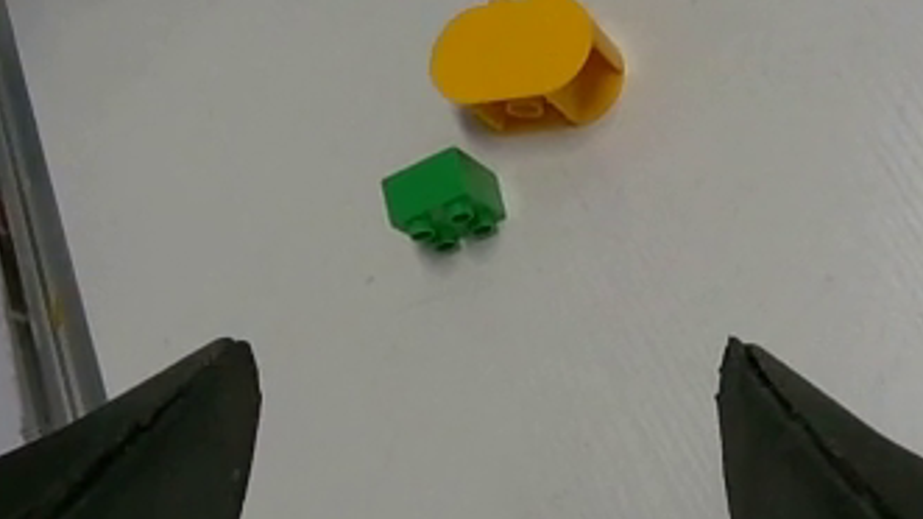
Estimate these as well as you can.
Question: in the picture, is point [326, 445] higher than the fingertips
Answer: No

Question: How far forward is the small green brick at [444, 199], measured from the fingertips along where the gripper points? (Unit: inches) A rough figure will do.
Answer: Around 7 inches

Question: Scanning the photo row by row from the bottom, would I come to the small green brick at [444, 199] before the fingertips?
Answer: No

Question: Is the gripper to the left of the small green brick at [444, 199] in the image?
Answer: No

